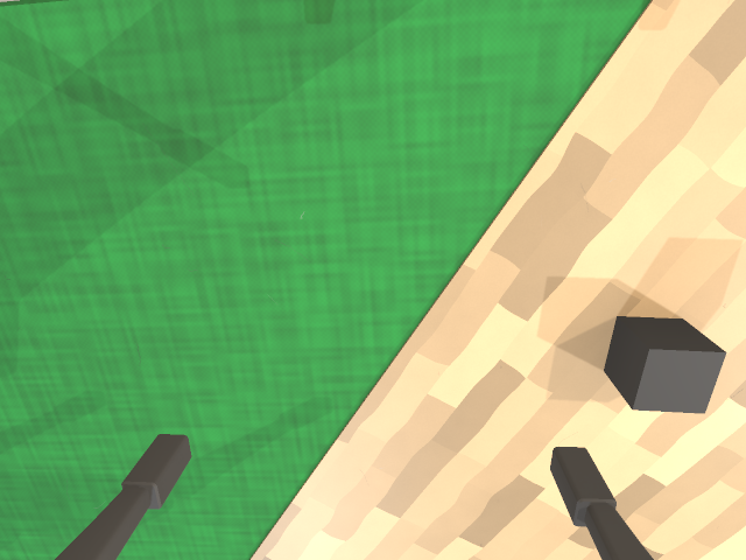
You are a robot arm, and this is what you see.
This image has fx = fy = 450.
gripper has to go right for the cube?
yes
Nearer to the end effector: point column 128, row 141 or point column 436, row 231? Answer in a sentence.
Among point column 436, row 231 and point column 128, row 141, the end effector's fingertips are closer to point column 436, row 231.
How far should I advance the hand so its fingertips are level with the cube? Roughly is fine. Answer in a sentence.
Projected onto the approach axis, the distance from the fingertips to the cube comes to 61 millimetres.
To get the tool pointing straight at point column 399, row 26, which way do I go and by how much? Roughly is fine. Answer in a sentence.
In the plane perpendicular to the gripper's axis, the tool must move to align with point column 399, row 26 by 7 millimetres to the right and 125 millimetres up.
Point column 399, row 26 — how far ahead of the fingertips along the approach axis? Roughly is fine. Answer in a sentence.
The axial distance from the jaws to point column 399, row 26 is 91 millimetres.
